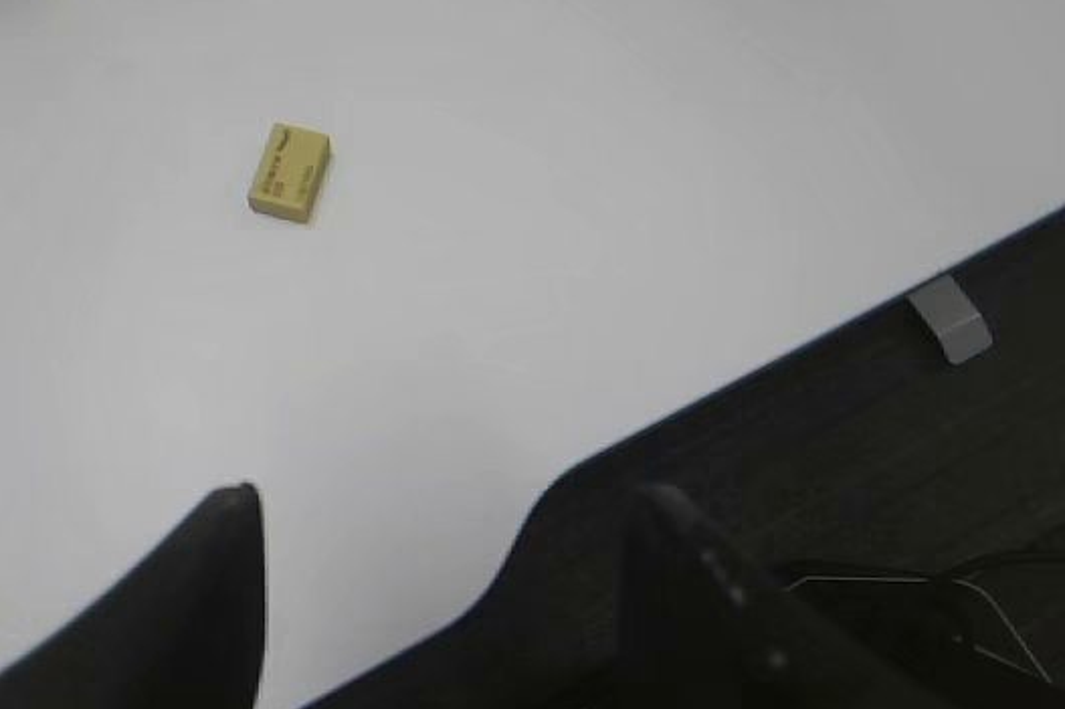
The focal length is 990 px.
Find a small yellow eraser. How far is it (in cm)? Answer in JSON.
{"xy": [294, 164], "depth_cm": 35.3}
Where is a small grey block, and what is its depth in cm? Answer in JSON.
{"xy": [946, 308], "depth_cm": 103.6}
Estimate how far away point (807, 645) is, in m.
0.08
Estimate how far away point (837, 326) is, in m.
0.35
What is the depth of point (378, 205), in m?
0.36
